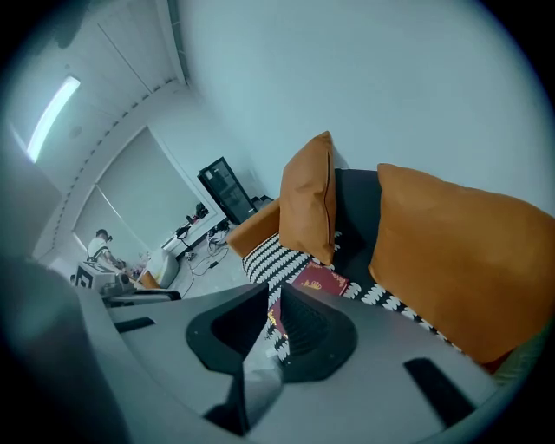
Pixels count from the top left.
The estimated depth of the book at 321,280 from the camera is 42.1 centimetres.
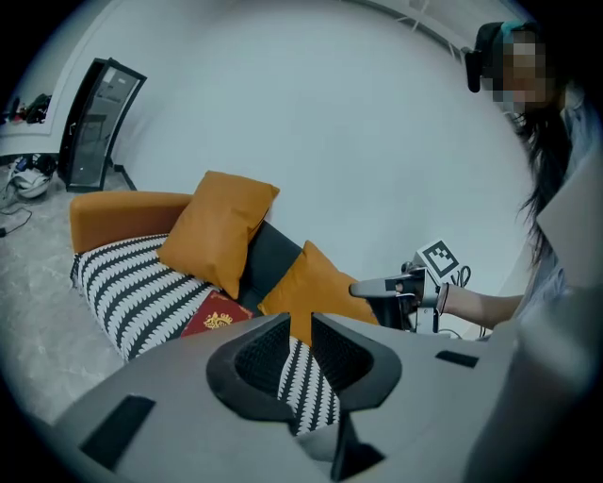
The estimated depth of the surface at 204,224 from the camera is 44.4 centimetres.
